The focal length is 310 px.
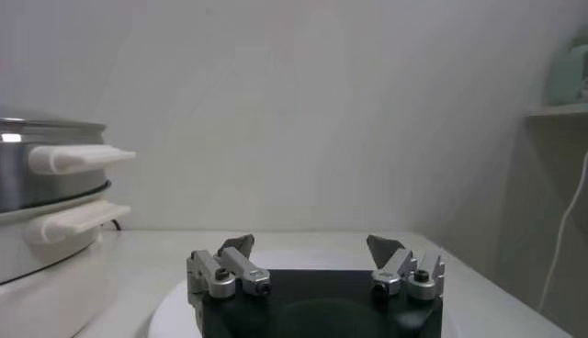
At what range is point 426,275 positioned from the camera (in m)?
0.14

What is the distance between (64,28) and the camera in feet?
1.93

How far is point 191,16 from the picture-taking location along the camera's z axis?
602mm

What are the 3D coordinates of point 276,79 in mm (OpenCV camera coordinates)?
(-44, -194, 634)

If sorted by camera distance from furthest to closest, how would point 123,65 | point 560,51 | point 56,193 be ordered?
point 560,51 > point 123,65 > point 56,193

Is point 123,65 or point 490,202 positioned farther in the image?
point 490,202

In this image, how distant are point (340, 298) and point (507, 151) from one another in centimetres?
74.5

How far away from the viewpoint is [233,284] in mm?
137

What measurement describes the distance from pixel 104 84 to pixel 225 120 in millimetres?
252

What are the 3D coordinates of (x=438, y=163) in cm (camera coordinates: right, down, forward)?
(32.3, -2.0, 69.5)

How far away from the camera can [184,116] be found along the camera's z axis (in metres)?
0.64

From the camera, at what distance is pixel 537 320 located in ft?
1.17

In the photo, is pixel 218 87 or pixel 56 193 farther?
pixel 218 87

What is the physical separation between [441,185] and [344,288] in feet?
2.11

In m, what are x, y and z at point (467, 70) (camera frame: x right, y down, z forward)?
(0.371, -0.223, 0.661)

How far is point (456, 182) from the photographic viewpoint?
70.7cm

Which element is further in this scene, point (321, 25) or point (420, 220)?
point (420, 220)

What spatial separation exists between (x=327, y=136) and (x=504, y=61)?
42.4 centimetres

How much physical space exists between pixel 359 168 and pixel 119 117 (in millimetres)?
522

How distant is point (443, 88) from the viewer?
66.4 cm

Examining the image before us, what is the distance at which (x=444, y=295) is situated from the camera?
0.41 m

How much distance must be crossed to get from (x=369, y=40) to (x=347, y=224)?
1.320 ft

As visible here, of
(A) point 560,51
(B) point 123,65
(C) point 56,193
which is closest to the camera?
(C) point 56,193
